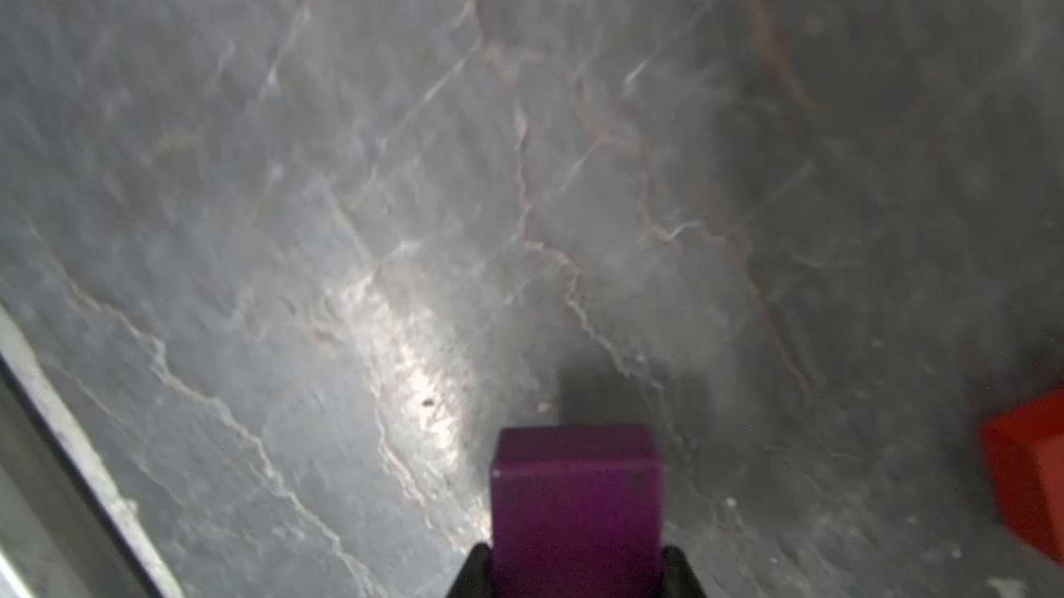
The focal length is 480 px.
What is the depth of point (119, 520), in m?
0.11
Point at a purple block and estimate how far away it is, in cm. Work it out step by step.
Position in the image: (574, 478)
Edge pixels: (491, 572), (660, 572)
Apparent size = 660 − 491 = 169 px
Actual size ≈ 2.8 cm
Depth = focal length × actual size ÷ apparent size = 480 × 2.8 ÷ 169 = 8.0 cm
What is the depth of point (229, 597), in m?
0.11
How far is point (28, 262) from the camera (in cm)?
10.2
